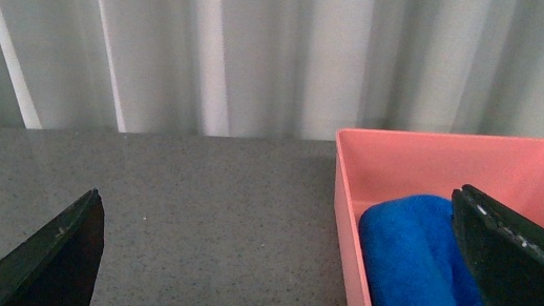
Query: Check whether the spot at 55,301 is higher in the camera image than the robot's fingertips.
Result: no
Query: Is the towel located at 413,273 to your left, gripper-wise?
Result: no
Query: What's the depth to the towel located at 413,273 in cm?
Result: about 33.2cm
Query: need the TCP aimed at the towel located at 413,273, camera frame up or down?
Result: down
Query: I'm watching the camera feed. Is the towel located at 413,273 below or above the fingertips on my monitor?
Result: below
